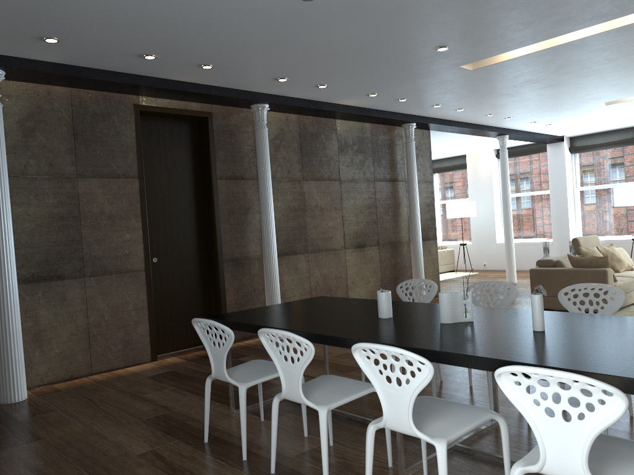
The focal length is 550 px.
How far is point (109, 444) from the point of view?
362cm

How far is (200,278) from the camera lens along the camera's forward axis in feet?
21.9

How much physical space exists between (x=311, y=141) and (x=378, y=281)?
95.6 inches

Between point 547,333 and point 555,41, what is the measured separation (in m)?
3.90

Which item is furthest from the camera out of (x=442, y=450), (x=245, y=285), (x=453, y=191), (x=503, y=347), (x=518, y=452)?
(x=453, y=191)

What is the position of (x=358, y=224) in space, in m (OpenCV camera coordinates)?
(0.63, -0.20, 8.25)

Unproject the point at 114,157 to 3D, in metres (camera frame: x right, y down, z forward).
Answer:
(-2.12, -0.84, 5.77)

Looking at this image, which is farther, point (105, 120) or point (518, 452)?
point (105, 120)

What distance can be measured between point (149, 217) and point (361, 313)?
344 cm

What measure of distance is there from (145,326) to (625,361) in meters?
4.90

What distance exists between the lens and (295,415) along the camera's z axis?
12.9ft

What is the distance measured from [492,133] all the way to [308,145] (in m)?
4.45

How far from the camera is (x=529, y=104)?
8.38 meters

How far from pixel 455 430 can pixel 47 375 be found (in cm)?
435

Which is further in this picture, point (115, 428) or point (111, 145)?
point (111, 145)

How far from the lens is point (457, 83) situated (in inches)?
267

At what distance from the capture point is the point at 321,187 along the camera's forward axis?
775cm

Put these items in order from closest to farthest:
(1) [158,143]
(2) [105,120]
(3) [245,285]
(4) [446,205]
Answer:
(2) [105,120]
(1) [158,143]
(3) [245,285]
(4) [446,205]

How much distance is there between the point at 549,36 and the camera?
17.1ft

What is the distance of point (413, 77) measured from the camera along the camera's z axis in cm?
634

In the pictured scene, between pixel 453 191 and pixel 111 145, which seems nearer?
pixel 111 145

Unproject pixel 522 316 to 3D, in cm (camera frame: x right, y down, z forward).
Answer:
(120, 46, 321)

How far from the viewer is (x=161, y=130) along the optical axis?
6.40m
